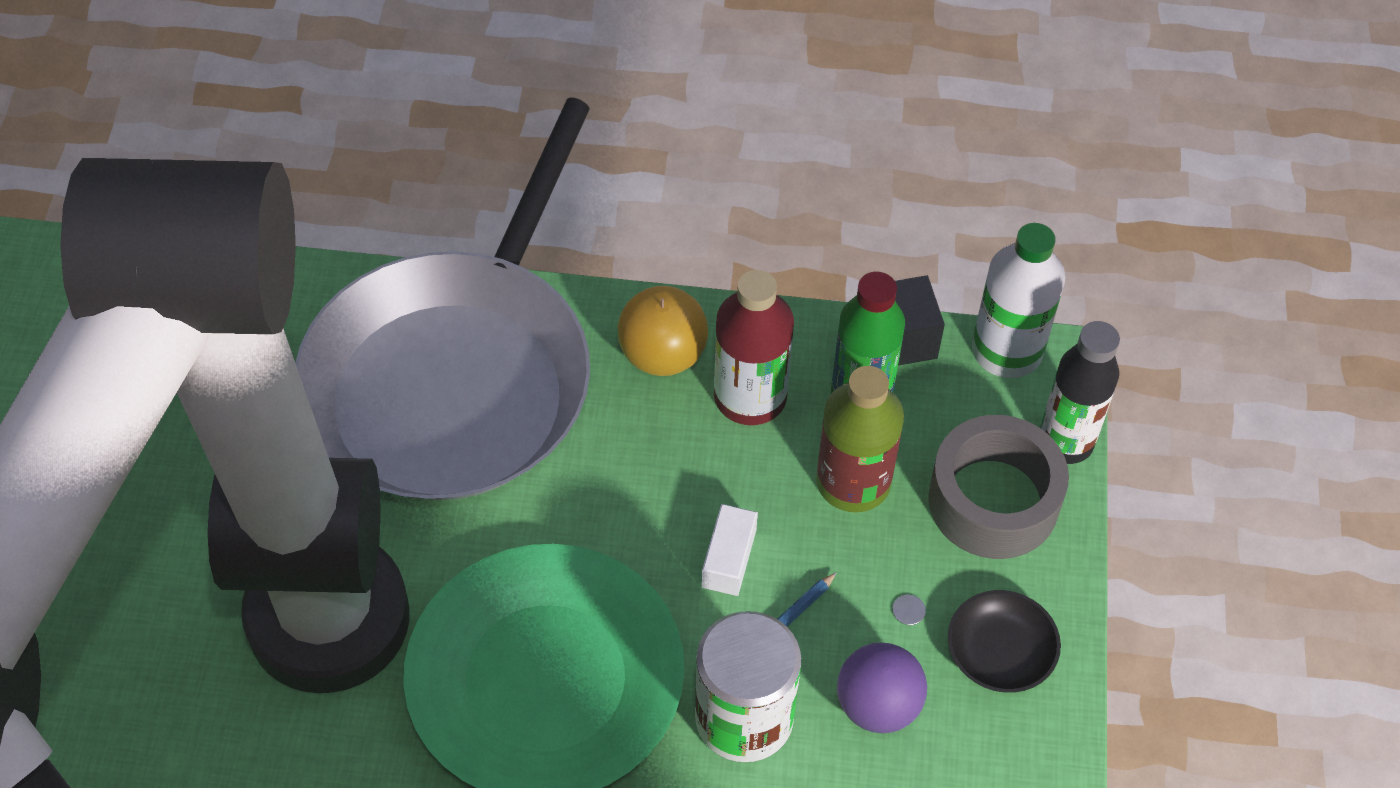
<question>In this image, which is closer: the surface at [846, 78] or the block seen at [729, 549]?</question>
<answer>the block seen at [729, 549]</answer>
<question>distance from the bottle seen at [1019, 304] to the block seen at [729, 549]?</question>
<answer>~0.30 meters</answer>
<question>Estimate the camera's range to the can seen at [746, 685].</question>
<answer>~1.35 meters</answer>
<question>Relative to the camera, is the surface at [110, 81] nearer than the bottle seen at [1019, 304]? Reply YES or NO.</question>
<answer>NO</answer>
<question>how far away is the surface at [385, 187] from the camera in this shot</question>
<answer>~2.71 meters</answer>
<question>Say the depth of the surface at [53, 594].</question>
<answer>~1.08 meters</answer>
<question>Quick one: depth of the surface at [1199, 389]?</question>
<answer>~2.55 meters</answer>
